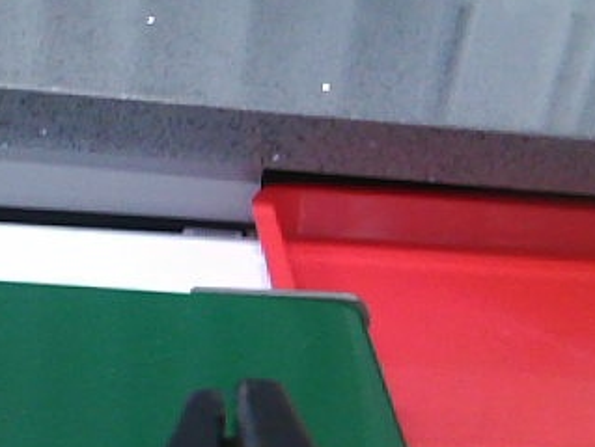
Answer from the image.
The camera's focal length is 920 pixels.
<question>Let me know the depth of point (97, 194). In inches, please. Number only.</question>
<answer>22.6</answer>
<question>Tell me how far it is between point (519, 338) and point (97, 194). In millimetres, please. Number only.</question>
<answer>268</answer>
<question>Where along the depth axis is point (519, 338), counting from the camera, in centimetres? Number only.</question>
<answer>53.3</answer>
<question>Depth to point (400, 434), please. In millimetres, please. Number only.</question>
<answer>340</answer>
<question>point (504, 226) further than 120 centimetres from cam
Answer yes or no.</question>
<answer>No</answer>
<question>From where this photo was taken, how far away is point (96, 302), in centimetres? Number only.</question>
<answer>37.8</answer>
